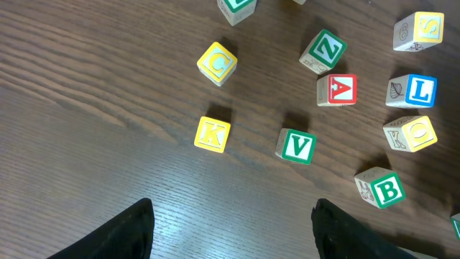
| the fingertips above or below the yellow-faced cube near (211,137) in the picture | below |
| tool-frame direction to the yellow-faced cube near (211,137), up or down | down |
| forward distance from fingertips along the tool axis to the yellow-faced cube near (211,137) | 13cm |
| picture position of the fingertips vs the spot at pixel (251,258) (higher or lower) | higher |
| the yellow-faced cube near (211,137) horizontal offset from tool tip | left 2cm |
